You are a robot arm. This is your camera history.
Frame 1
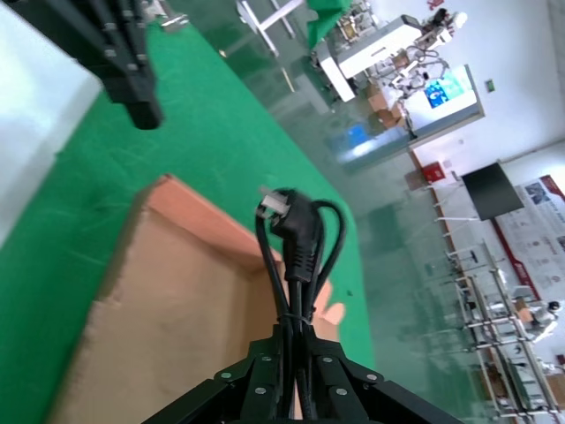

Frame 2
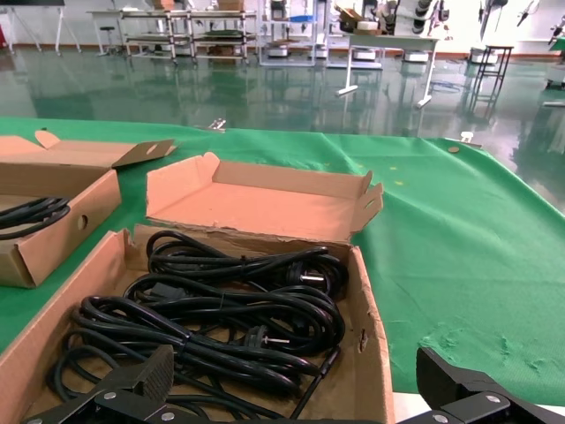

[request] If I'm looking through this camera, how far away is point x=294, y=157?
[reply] 23.9 inches
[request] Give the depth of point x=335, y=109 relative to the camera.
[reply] 122.4 inches
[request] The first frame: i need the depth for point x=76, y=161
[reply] 11.9 inches
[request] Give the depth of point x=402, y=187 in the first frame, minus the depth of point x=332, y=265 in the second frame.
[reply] 188.6 inches
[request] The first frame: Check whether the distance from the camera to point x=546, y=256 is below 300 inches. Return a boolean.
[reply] true
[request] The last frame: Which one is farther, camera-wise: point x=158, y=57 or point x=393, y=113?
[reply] point x=158, y=57
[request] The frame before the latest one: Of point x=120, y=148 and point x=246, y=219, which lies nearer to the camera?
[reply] point x=120, y=148
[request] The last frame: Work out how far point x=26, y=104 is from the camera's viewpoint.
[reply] 127.3 inches
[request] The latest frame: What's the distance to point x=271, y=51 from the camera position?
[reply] 175.4 inches
